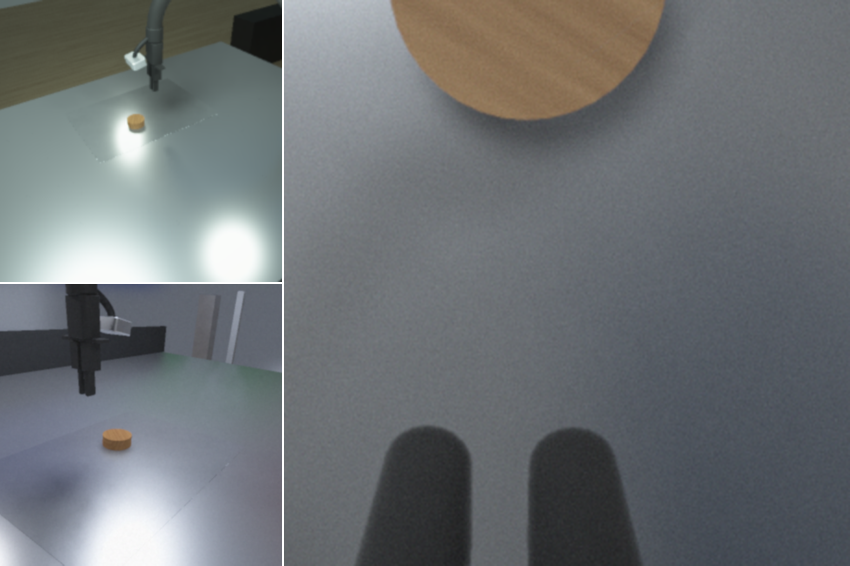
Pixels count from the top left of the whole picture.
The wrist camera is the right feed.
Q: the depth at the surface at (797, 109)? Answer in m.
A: 0.218 meters
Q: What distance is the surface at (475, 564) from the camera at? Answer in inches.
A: 9.5 inches
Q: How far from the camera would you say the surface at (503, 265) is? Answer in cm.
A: 22.0 centimeters
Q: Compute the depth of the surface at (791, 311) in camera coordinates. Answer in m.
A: 0.232 meters
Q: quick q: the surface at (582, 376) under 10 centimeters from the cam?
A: no
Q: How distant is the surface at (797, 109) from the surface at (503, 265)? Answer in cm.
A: 8.1 centimeters
